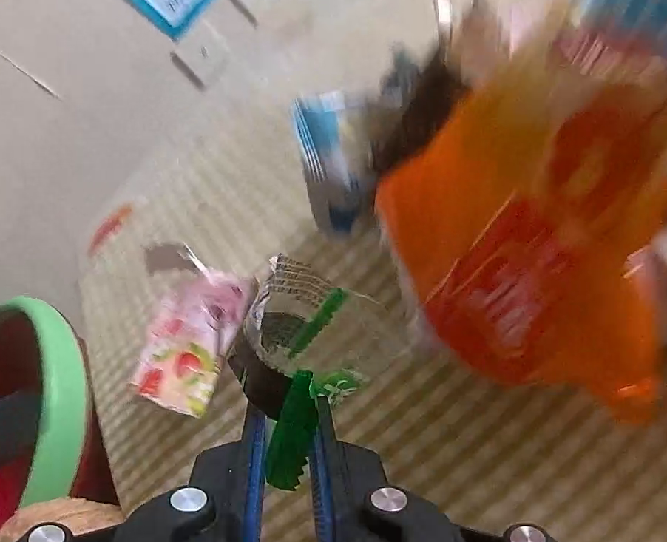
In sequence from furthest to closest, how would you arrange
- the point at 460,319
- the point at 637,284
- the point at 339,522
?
the point at 460,319
the point at 637,284
the point at 339,522

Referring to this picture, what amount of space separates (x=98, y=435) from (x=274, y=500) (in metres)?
0.160

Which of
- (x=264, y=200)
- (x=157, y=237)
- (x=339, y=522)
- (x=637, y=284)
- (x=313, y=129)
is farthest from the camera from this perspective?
(x=157, y=237)

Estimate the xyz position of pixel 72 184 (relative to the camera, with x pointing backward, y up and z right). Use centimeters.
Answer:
(-57.3, 13.2, -37.5)

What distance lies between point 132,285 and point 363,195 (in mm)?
184

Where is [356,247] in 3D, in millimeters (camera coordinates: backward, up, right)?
(-220, 11, 11)

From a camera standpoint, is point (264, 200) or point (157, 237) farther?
point (157, 237)

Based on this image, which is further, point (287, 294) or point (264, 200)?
point (264, 200)

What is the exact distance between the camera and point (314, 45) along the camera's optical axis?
12.67 inches

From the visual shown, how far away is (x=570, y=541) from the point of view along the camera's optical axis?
0.120 metres

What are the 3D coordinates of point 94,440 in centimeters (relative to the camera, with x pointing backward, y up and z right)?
(-26.0, -11.3, -16.0)

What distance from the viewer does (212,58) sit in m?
0.707

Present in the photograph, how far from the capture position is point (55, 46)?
0.495 metres

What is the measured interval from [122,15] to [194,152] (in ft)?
1.410

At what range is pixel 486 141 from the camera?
104 mm

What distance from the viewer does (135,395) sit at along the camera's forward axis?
0.248 metres

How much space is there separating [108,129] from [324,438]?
0.651 m

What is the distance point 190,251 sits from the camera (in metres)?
0.280

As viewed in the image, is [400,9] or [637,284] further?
[400,9]

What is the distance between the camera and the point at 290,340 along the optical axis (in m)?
0.123

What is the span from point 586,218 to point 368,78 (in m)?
0.216

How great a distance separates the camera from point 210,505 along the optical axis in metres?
0.072
